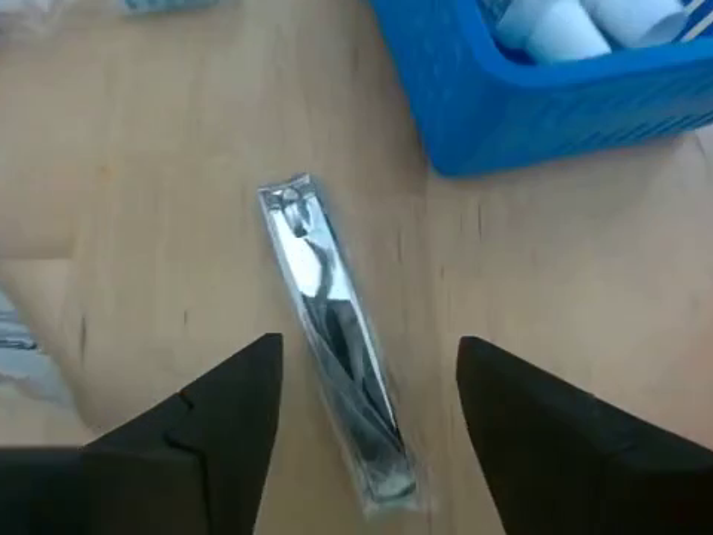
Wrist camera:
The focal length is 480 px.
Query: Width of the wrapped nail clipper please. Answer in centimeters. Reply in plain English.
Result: The real width of the wrapped nail clipper is roughly 1.4 cm.
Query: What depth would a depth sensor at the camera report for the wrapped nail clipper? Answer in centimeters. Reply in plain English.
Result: Seen from the camera, the wrapped nail clipper lies at a depth of 10.8 cm.
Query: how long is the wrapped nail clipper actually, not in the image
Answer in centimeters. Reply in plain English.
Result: A ruler laid along the wrapped nail clipper would read about 7.9 cm.
